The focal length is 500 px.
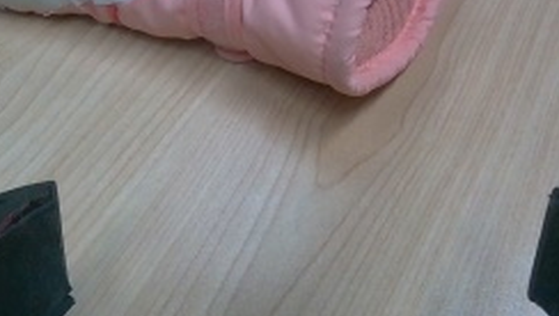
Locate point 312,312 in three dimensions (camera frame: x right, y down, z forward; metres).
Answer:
(0.008, 0.038, 0.122)

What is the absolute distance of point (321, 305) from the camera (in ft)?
0.404

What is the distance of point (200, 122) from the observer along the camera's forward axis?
0.165 metres

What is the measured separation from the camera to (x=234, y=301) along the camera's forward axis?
0.410ft

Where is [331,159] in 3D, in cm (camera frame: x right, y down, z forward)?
(1.5, 0.1, 15.2)

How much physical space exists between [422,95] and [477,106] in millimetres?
17

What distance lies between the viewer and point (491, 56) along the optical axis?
17.6 centimetres

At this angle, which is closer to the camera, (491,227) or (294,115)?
(491,227)

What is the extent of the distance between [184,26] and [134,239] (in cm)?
7.9

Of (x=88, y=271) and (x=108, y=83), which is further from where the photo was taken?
(x=108, y=83)

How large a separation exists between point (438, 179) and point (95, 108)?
11.6 cm

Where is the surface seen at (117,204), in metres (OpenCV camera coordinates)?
(-0.049, 0.014, 0.146)

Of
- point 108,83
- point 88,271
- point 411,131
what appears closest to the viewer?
point 88,271

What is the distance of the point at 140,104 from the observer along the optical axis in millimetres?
173

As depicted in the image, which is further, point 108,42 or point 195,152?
point 108,42

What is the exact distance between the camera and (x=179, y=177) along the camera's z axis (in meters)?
0.151

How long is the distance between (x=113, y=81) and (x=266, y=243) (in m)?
0.090

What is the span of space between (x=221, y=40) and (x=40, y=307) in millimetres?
114

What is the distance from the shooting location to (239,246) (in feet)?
0.443

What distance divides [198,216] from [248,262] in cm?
2.1

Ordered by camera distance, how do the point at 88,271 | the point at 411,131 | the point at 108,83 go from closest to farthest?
the point at 88,271, the point at 411,131, the point at 108,83

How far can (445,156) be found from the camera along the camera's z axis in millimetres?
150

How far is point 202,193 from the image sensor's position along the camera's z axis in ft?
0.483
